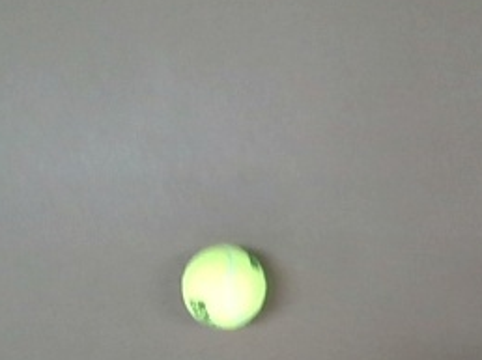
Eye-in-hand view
**depth of the tennis ball at x=225, y=286
Use millimetres. Return JSON.**
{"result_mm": 579}

**Teleop here, how wide is the tennis ball at x=225, y=286 so I can set the jaws (millimetres)? Return JSON.**
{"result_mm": 68}

